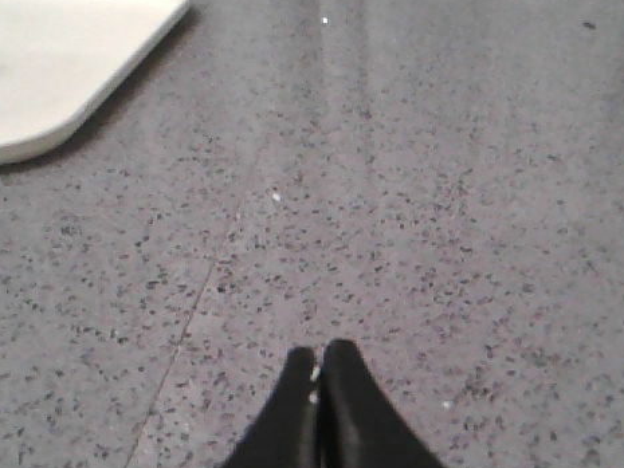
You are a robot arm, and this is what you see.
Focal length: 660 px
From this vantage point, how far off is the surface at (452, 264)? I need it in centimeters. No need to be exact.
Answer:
The camera sees the surface at (452, 264) at a depth of 22 cm.
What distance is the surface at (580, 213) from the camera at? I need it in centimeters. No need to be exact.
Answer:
The surface at (580, 213) lies at roughly 24 cm from the camera.
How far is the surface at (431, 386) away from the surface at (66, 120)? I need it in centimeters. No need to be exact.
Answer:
The surface at (66, 120) lies at a distance from the surface at (431, 386) of about 18 cm.
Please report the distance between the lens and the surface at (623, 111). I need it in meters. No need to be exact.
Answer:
The surface at (623, 111) has a depth from the camera of 0.31 m.
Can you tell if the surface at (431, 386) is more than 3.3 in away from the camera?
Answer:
yes
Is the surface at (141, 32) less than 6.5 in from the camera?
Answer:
no
